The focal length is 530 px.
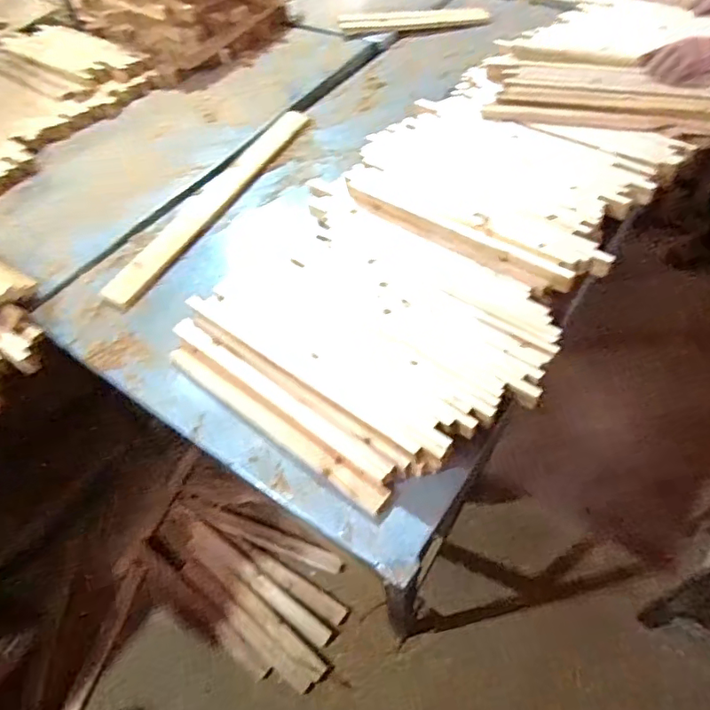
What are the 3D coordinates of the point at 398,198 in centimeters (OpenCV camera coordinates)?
(9.1, -32.3, 109.3)

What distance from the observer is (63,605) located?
4.342 feet

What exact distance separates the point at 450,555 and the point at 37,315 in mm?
1076

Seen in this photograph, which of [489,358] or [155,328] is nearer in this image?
[489,358]

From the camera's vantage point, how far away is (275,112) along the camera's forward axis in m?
1.462

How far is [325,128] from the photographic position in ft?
4.691

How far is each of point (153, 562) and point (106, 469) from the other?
280 millimetres

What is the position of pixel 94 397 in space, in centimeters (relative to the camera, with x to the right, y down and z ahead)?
(-72.0, 11.6, 146.5)

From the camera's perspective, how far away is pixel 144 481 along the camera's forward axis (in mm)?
1482

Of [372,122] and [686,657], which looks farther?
[372,122]

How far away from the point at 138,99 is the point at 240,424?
1.150m

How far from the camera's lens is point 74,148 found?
4.635 feet

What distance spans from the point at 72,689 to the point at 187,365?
87.7 cm

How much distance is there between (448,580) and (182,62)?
165.9 cm

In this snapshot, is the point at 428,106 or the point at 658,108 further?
the point at 428,106

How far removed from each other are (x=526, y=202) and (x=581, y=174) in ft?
0.398

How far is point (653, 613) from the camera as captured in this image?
1.184m

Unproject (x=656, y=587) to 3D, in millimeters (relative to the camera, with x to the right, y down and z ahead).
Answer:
(685, 528, 1206)

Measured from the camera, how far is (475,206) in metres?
1.054

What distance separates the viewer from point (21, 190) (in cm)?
132.4

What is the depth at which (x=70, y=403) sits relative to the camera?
142.4 cm

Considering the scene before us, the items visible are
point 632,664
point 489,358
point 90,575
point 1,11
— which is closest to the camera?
point 489,358

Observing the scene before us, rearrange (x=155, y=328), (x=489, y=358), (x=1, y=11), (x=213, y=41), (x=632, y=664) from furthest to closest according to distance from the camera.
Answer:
(x=1, y=11) > (x=213, y=41) > (x=632, y=664) > (x=155, y=328) > (x=489, y=358)
